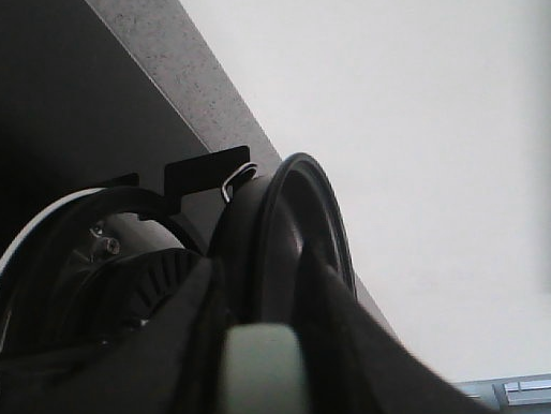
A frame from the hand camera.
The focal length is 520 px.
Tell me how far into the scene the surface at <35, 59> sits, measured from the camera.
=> I'd estimate 23.6 cm.
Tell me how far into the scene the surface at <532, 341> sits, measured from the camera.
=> I'd estimate 93.9 cm.
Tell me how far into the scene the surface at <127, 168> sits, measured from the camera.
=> I'd estimate 28.6 cm.
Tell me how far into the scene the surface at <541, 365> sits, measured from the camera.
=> I'd estimate 104.0 cm.
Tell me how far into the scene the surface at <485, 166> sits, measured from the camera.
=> I'd estimate 53.1 cm.
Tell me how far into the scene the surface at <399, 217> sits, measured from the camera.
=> I'd estimate 61.6 cm.
